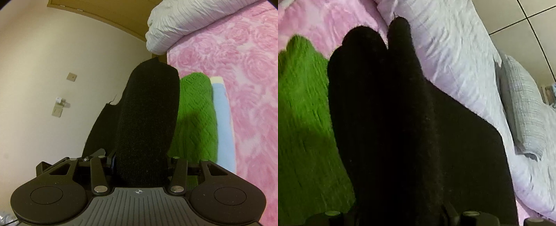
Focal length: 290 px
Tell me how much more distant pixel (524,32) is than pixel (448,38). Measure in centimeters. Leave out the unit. 137.2
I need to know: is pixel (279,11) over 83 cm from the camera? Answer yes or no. no
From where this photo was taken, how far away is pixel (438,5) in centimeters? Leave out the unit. 71.9
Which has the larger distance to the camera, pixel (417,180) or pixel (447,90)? pixel (447,90)
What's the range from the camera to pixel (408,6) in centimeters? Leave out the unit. 65.5
